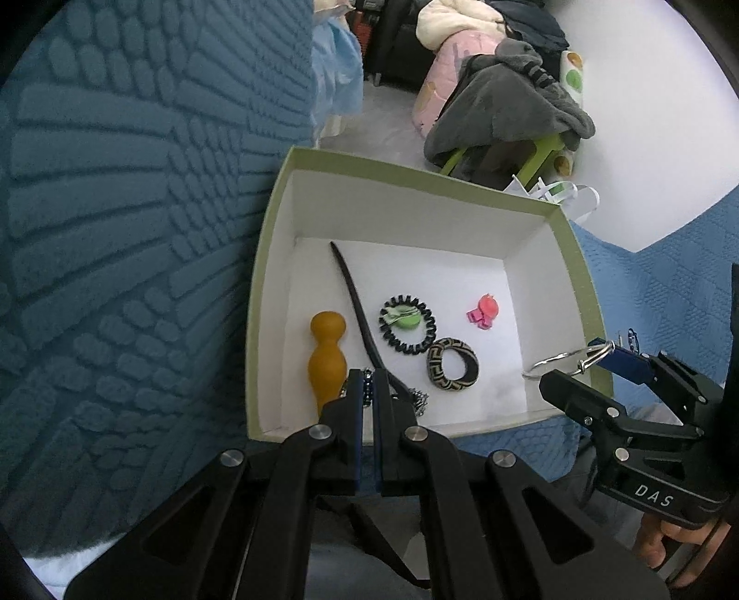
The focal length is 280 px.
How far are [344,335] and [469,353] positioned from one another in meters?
0.114

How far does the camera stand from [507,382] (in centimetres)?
25.0

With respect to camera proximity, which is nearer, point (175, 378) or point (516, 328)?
point (175, 378)

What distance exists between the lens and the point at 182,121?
0.223 feet

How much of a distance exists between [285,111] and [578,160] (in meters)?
1.039

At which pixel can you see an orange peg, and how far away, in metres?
(327, 355), 0.208 metres

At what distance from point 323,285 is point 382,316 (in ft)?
0.191

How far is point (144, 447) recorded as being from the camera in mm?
63

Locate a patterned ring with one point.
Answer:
(453,364)

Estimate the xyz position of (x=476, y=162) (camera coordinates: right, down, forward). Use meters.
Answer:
(0.390, -0.503, 0.857)

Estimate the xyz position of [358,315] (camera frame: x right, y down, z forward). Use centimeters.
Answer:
(-0.7, 0.9, 24.0)

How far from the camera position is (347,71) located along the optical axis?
16.02 inches

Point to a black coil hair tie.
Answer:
(406, 326)

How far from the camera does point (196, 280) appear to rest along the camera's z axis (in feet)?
0.335

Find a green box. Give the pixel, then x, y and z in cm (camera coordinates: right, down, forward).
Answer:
(575, 249), at (18.2, -4.9, 19.5)

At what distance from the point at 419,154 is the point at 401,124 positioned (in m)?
0.225

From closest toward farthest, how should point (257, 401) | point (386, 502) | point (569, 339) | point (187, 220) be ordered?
point (187, 220) < point (257, 401) < point (569, 339) < point (386, 502)

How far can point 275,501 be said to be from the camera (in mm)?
51

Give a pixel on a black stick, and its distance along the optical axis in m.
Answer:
[357,314], 0.240 m

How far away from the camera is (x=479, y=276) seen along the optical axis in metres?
0.288

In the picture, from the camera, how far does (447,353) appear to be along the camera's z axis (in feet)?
0.817

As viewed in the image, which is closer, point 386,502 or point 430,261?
point 430,261
